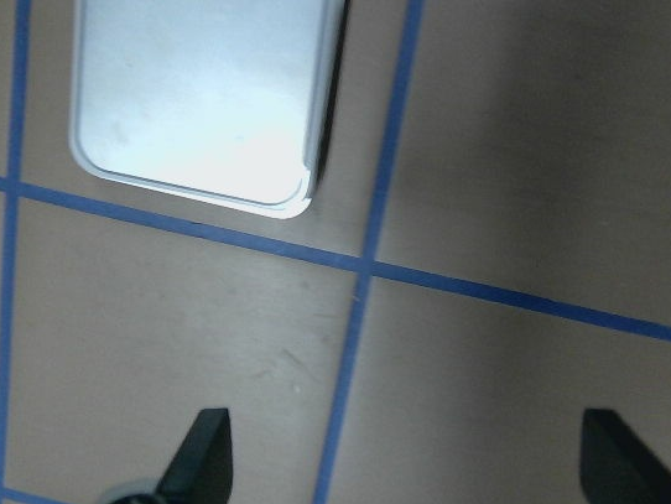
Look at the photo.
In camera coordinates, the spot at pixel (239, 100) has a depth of 0.352 metres.
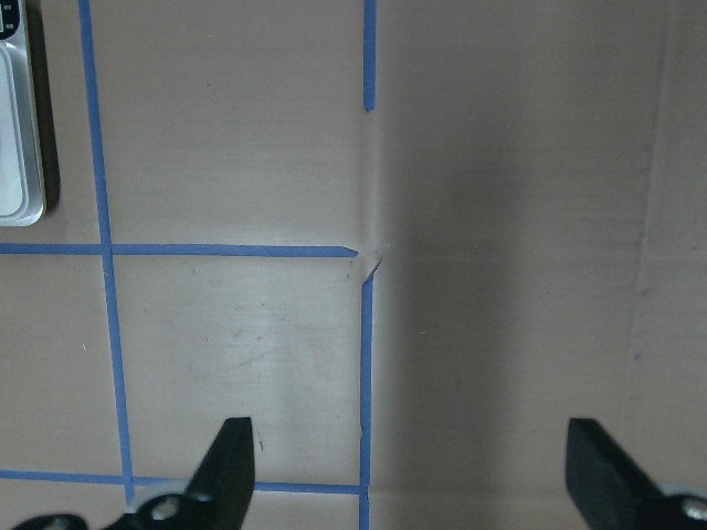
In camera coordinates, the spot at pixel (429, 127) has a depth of 0.431 metres.
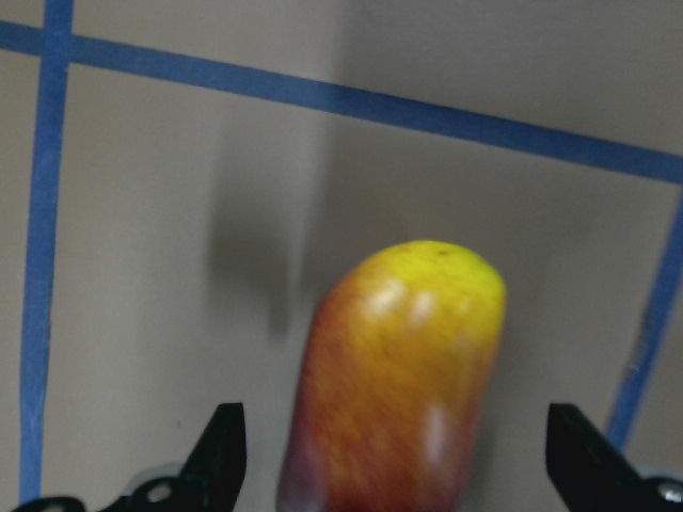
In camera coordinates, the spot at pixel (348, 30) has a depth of 0.175 metres.
